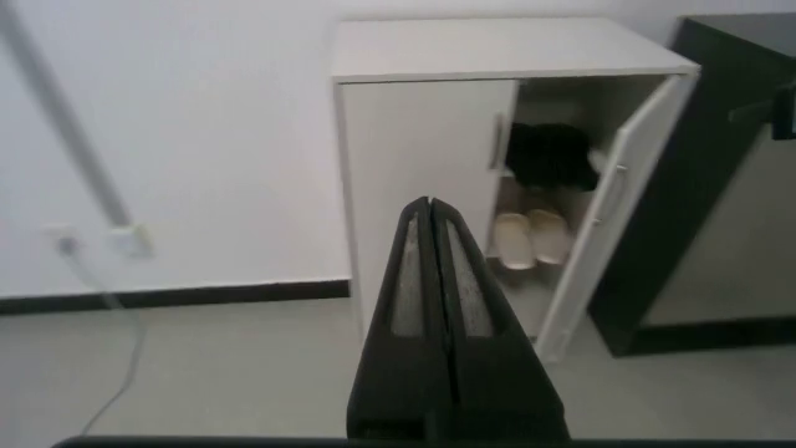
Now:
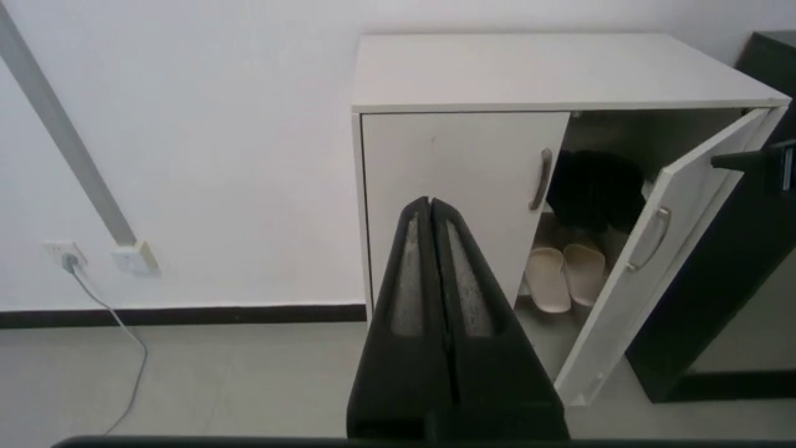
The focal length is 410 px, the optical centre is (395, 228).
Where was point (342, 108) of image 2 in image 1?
[322, 84]
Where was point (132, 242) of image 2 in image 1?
[126, 224]
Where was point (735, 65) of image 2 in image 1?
[666, 44]
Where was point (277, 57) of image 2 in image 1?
[263, 44]
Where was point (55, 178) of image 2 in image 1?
[53, 163]
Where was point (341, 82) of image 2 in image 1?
[321, 66]
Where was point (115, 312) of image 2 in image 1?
[110, 296]
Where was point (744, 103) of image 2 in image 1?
[661, 71]
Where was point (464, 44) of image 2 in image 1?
[429, 28]
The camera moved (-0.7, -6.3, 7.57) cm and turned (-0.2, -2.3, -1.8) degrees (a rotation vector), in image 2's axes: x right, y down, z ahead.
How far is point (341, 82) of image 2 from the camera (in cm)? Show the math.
Match in image 1: (321, 66)
Lens distortion: small
With the camera's turn undone = (321, 66) rotated by (0.2, 2.3, 1.8) degrees = (343, 63)
Disparity in y = 63 − 82 = -19 px
Pixels from centre = 63 − 228 = -165 px
Depth = (focal length × move down − pixels from centre × move ahead) / disparity = (410 × (-6.3) − (-165) × 7.57) / (-19) = (-2583 − (-1249.05)) / (-19) = -1333.95 / (-19) = 70.2 cm
